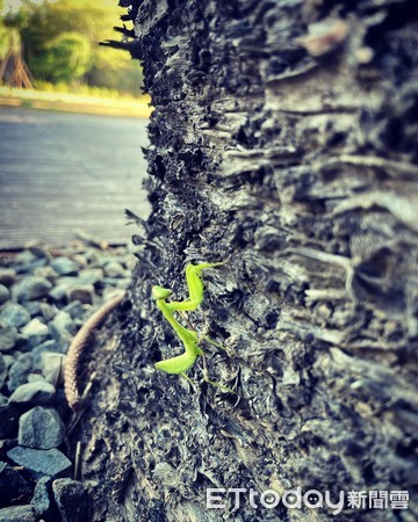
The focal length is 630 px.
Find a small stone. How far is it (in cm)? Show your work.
Position in the image: (41, 461)
Edges: (7, 454), (70, 469)
Apparent span = sqrt((70 - 7)^2 + (469 - 454)^2) = 65 px
True span: about 3.2 cm
Depth = focal length * true span / apparent span = 630 * 3.2 / 65 = 31.0 cm
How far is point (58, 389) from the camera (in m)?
0.355
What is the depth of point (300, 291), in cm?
22.7
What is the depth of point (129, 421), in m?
0.303
